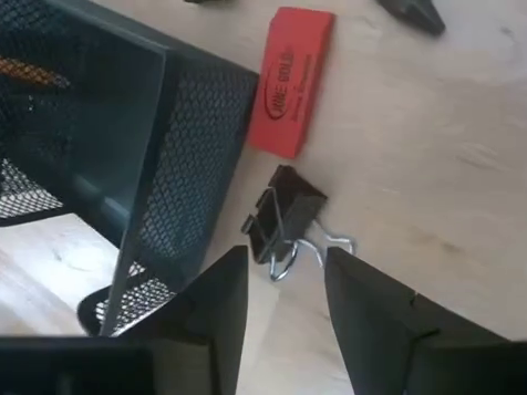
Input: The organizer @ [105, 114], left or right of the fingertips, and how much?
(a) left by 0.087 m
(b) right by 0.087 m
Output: a
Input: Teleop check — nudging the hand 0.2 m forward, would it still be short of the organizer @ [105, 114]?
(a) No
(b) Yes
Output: a
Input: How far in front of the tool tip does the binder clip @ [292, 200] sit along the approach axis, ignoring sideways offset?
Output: 0.022 m
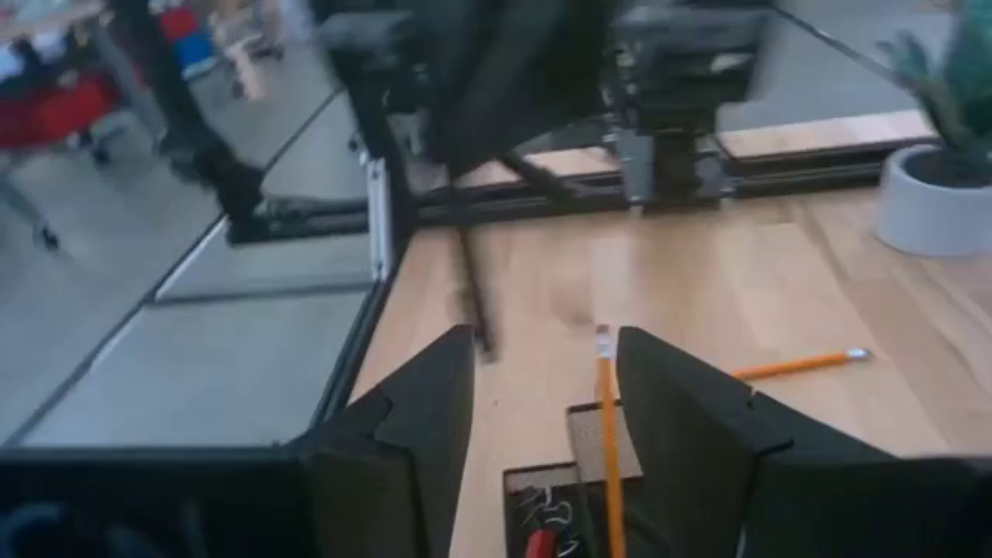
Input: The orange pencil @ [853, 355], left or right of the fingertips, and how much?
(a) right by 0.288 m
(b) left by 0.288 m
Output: a
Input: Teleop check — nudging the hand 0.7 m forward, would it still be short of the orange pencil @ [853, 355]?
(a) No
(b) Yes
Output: a
